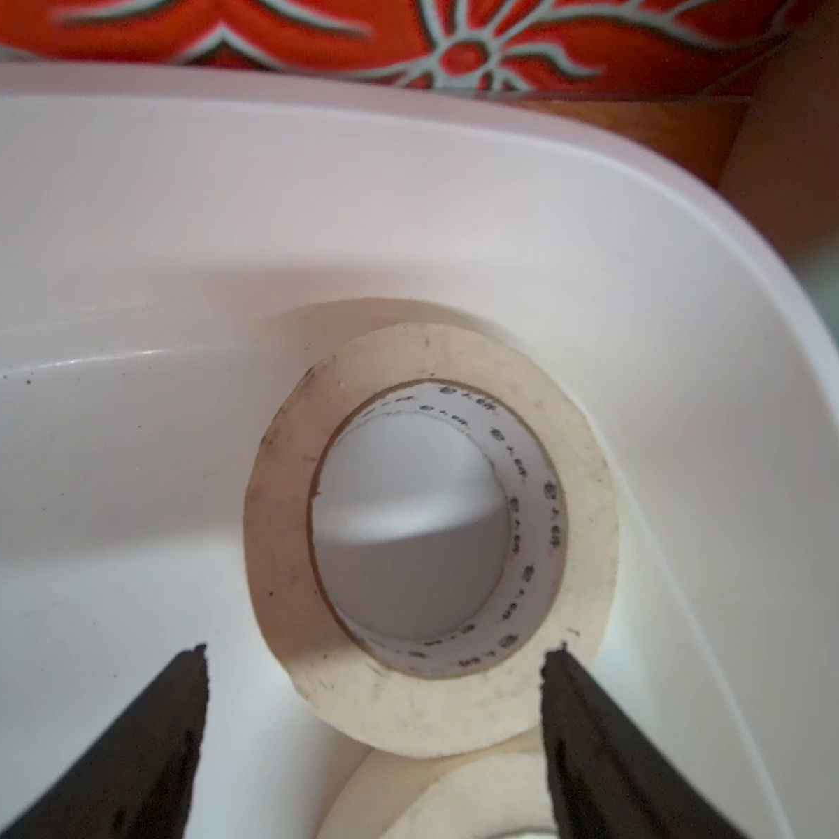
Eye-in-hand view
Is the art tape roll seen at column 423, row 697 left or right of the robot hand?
right
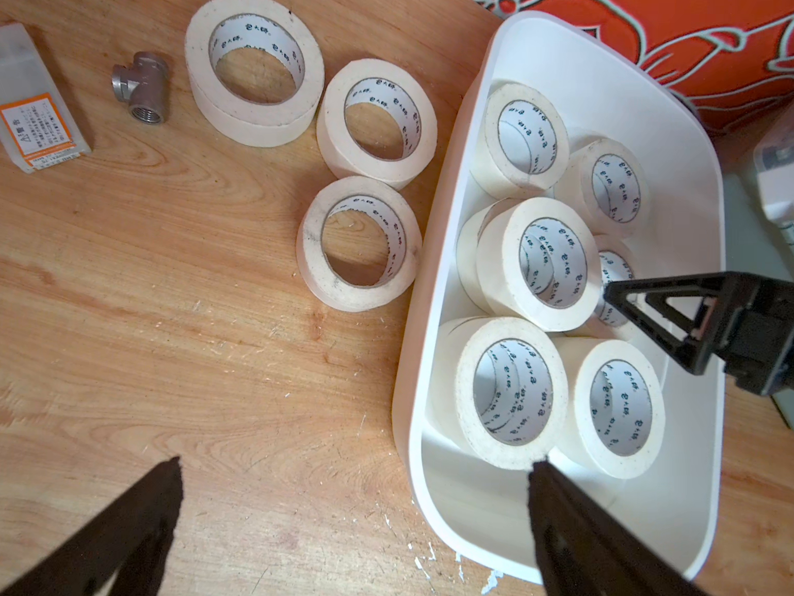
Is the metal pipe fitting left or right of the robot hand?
left
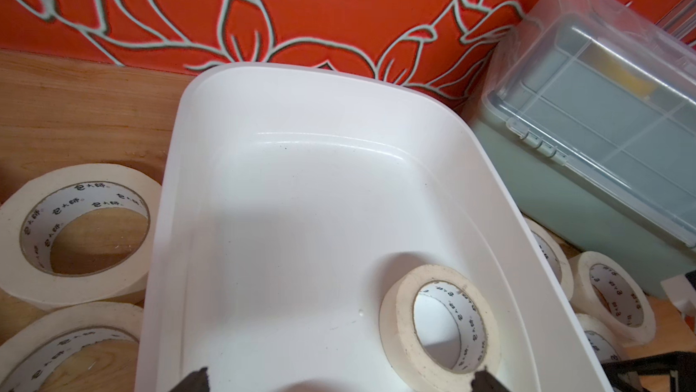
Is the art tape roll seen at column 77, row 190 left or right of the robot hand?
left
